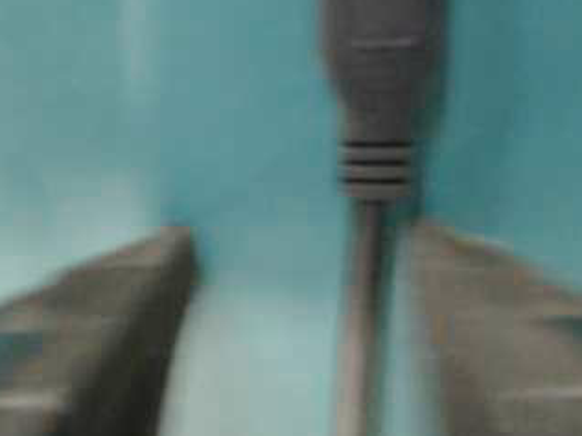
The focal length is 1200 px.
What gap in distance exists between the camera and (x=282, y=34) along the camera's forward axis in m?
0.160

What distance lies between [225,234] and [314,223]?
1.3cm

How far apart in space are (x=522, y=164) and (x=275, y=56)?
0.124 ft

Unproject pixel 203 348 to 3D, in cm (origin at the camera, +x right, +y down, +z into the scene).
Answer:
(-1.3, 1.9, 17.8)

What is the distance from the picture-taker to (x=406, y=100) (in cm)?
15.5

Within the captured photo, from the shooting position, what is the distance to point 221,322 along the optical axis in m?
0.177

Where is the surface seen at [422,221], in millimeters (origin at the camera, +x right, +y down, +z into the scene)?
(18, 1, 167)

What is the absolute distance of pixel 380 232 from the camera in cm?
16.9

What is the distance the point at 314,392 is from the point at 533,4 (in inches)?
2.60

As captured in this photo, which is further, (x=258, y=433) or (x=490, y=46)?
(x=258, y=433)

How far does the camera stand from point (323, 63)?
0.154 metres

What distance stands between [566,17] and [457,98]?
0.059 ft

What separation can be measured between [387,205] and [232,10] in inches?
1.36

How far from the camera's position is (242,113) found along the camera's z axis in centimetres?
16.4

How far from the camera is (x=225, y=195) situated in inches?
6.66

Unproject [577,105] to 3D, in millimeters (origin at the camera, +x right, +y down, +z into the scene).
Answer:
(39, -15, 164)

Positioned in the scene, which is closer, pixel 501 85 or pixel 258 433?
pixel 501 85

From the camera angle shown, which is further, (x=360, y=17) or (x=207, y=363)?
(x=207, y=363)

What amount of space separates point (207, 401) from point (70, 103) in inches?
1.97

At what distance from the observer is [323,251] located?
172 millimetres

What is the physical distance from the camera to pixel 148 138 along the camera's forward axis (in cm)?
16.6
